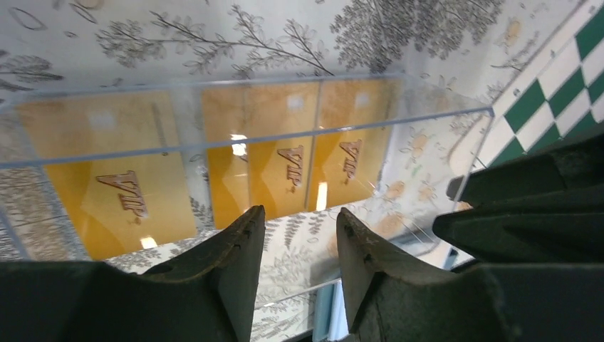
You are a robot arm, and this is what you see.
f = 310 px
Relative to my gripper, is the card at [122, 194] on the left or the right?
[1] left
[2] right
[1] left
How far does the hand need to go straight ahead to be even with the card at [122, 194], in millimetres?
6mm
